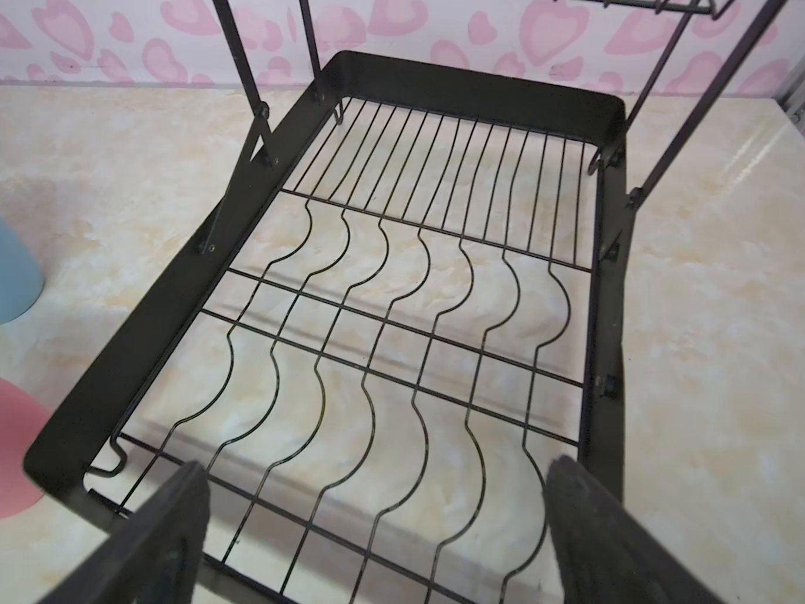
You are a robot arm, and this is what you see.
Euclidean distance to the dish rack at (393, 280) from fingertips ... 22.1 centimetres
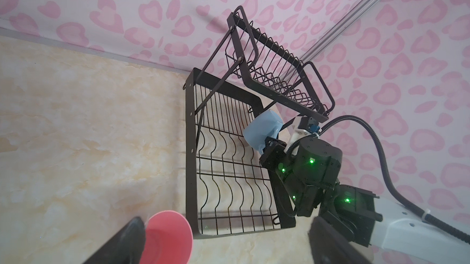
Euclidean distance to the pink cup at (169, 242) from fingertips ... 26.3 centimetres
